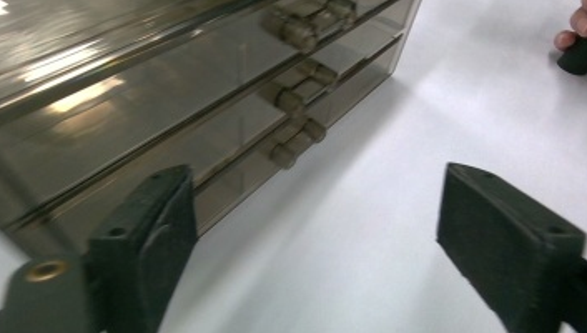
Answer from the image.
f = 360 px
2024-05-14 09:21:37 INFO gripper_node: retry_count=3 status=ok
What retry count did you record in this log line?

The retry count recorded is 3.

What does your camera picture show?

It shows my dark gripper fingers over a white surface beside a see-through set of drawers, with someone's fingertips at the top right edge.

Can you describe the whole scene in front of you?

A clear, smoky-looking plastic set of drawers with small paired knobs stands on a plain white surface, filling the upper left of the view. Two dark gripper fingers reach in from the lower left and lower right. At the top right edge, part of a person's hand is on a dark object that is mostly out of view.

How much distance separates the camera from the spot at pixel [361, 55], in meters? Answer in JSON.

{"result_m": 0.200}

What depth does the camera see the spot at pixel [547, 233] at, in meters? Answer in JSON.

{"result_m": 0.067}

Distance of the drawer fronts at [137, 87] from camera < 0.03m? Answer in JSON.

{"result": false}

